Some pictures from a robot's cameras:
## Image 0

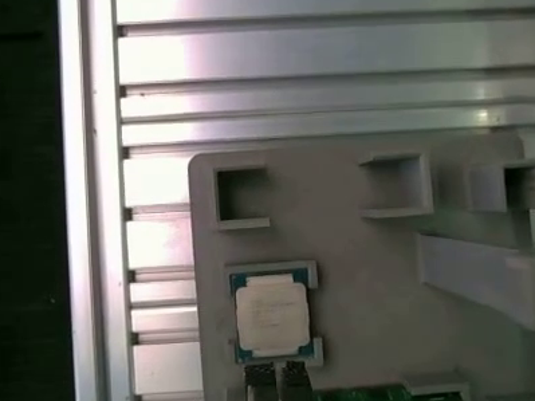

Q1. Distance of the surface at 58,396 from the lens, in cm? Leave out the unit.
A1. 116.1

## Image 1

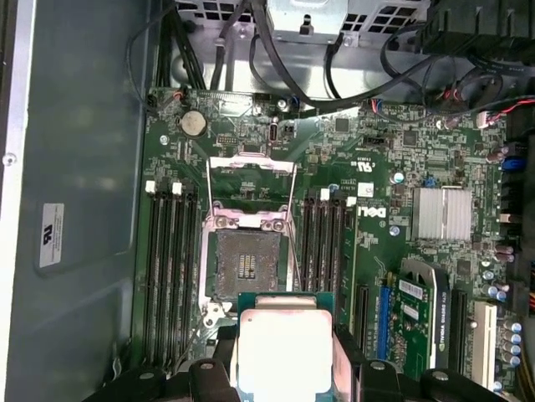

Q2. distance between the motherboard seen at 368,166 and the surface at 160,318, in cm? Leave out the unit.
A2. 21.1

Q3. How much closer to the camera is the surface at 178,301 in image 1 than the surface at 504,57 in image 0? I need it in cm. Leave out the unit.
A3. 8.7

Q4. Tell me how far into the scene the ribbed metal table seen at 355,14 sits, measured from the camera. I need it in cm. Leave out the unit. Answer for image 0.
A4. 35.0

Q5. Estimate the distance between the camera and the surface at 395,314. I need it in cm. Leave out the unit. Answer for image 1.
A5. 25.0

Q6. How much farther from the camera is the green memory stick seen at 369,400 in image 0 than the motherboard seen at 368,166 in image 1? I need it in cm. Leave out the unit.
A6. 5.0

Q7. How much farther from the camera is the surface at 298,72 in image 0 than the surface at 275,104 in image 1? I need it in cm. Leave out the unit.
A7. 7.2

